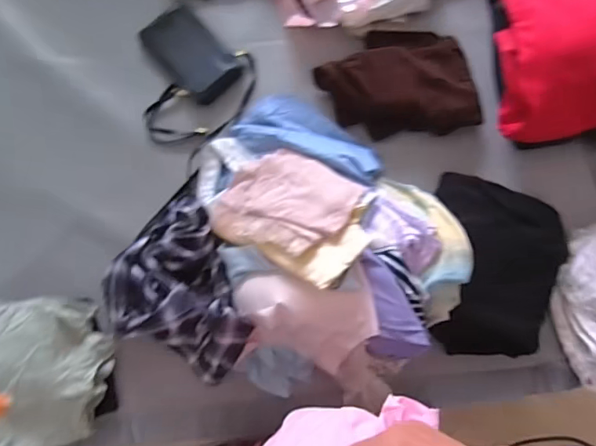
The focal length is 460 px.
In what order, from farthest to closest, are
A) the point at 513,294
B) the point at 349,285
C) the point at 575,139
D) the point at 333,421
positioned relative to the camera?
the point at 575,139
the point at 513,294
the point at 349,285
the point at 333,421

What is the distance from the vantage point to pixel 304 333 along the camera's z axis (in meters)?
0.72

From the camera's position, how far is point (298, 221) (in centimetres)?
69.9

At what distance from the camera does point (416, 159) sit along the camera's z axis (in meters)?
0.84

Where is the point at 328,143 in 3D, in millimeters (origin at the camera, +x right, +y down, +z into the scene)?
(54, -142, 821)

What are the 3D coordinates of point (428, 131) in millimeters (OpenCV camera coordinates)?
(236, -166, 835)

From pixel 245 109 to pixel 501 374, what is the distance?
2.120 feet

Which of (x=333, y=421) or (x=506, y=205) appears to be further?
(x=506, y=205)

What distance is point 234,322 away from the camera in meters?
0.70

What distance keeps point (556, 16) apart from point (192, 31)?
0.63 meters

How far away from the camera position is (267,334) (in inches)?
29.16

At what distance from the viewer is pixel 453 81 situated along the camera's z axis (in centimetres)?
82.3

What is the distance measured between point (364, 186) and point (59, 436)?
622 millimetres

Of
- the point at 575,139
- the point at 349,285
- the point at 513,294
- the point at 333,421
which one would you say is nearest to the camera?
the point at 333,421

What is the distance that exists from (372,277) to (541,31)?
0.49 meters

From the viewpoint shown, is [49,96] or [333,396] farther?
[49,96]

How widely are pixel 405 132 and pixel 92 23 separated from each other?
72.5 centimetres

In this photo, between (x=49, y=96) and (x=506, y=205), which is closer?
(x=506, y=205)

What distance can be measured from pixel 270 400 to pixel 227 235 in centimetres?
29.2

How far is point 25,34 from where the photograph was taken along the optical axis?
3.061ft

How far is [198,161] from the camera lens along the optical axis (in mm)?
808

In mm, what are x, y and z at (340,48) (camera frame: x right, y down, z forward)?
(81, -334, 870)

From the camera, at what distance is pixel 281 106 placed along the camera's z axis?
847 mm
